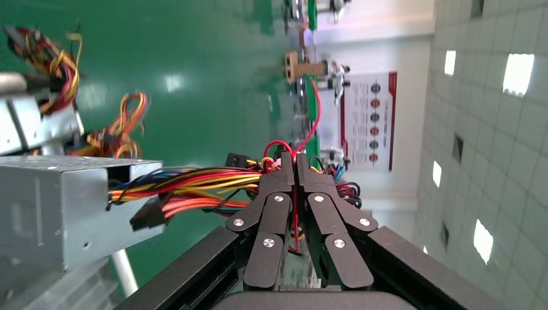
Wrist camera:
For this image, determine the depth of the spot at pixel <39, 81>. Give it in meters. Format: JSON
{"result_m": 0.386}

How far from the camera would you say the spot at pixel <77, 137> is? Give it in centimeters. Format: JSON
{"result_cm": 43.5}

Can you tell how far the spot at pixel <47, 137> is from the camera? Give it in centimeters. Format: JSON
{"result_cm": 39.0}

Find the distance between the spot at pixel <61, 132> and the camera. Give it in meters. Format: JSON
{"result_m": 0.411}

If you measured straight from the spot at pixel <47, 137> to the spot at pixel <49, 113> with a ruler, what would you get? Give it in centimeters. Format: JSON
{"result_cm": 3.5}

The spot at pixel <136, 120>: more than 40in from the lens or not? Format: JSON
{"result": false}

